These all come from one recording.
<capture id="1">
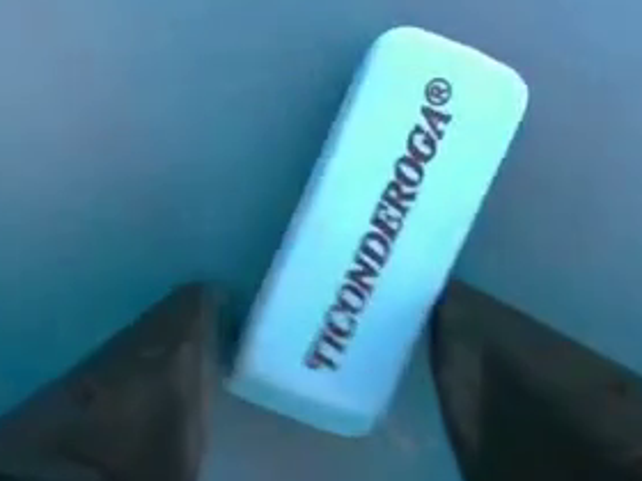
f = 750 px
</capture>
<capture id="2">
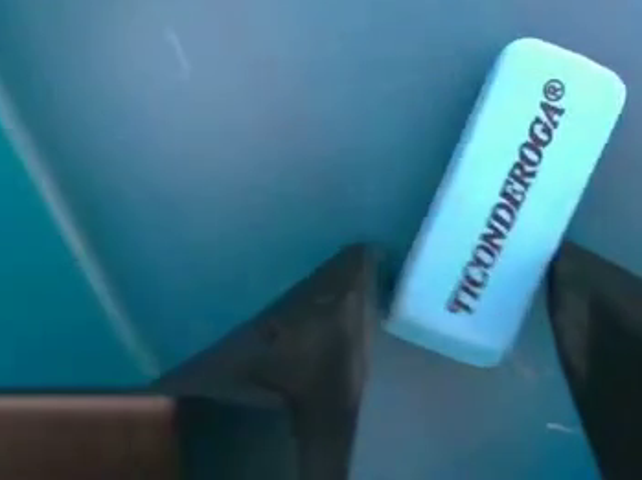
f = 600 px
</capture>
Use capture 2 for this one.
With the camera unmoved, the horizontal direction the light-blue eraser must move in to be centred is left.
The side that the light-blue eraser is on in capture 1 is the right.
